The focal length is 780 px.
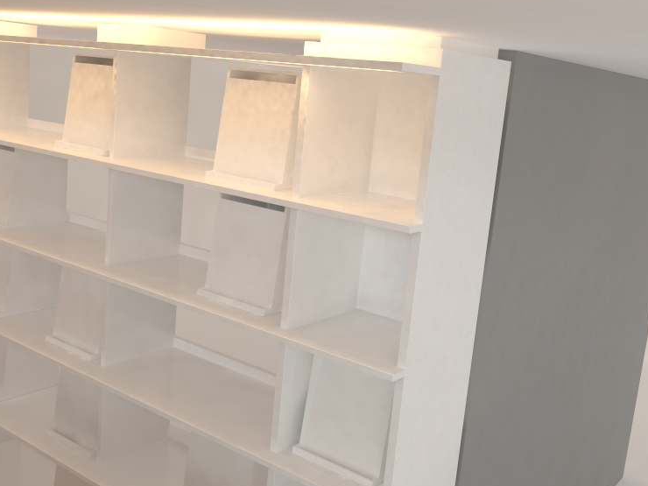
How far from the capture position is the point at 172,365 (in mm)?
2501

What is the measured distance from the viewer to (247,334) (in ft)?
17.2

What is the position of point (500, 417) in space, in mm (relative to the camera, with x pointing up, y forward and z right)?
(-502, 2255, 508)

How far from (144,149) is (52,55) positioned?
3552 millimetres

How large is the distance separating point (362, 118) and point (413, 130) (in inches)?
5.4

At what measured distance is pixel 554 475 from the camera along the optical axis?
2.81m

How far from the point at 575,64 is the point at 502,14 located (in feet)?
3.96

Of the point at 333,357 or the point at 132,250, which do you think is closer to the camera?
the point at 333,357

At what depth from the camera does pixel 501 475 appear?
7.73 ft

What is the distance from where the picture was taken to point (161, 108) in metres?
2.42

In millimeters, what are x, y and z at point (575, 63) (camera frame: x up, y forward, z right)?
(509, 2197, 713)

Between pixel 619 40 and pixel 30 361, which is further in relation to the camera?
pixel 30 361

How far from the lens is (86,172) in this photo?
5.93 meters

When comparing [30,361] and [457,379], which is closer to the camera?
[457,379]

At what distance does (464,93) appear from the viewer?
1699 mm

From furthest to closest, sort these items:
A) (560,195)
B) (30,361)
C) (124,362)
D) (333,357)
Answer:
(30,361) > (124,362) > (560,195) > (333,357)

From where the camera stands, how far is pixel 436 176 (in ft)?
5.48

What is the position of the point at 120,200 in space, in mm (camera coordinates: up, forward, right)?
(131, 2357, -620)

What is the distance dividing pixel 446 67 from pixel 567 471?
75.5 inches

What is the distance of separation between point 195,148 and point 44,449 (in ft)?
3.63

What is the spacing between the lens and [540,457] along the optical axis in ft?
8.65

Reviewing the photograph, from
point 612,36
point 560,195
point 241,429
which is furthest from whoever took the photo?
point 560,195

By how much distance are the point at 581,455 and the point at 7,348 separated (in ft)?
7.27
